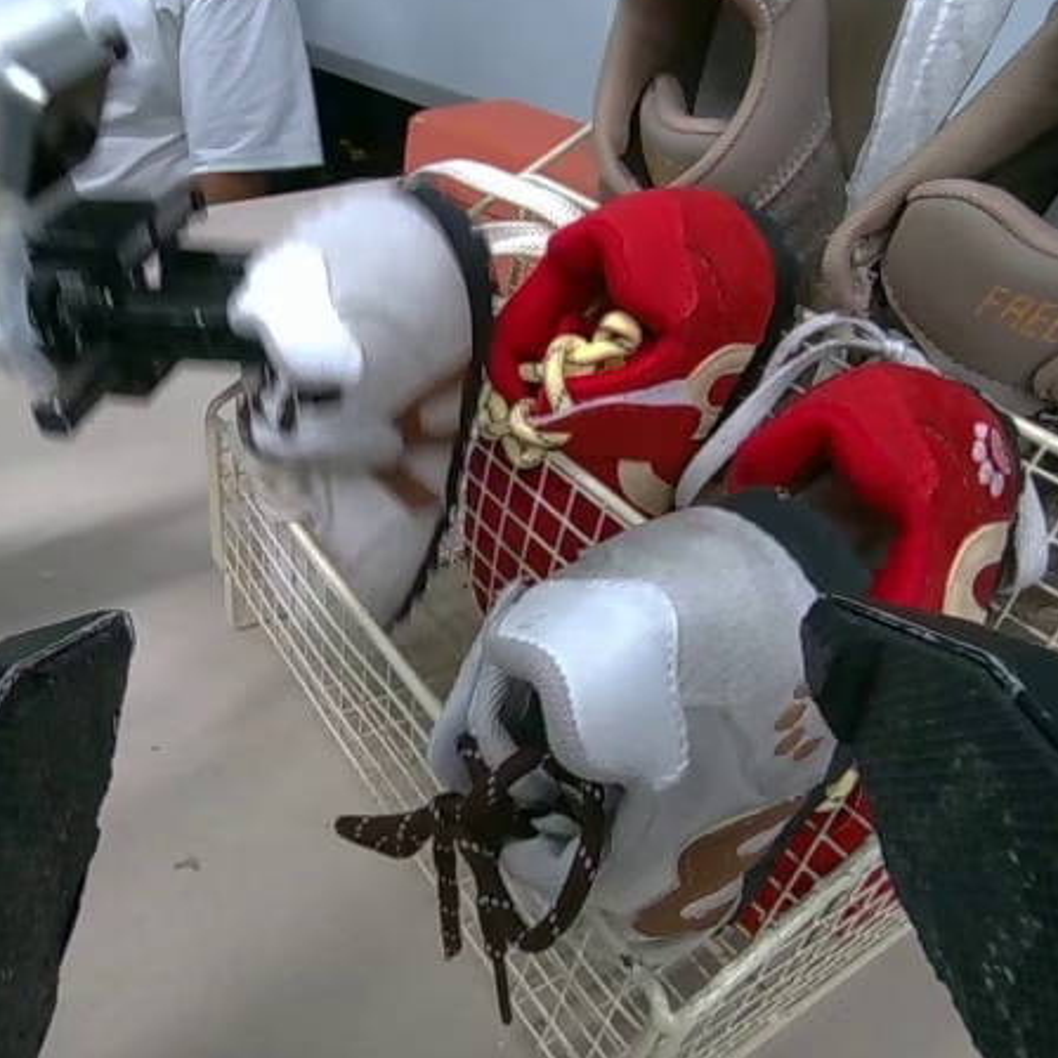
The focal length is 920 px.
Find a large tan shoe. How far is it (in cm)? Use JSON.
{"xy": [1002, 242], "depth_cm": 20.3}
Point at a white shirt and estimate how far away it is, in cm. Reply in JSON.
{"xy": [211, 95], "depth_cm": 90.4}
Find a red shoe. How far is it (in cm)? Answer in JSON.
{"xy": [657, 301], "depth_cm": 22.8}
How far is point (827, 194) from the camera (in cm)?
26.5
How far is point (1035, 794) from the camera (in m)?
0.067
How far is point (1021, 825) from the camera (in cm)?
6.8
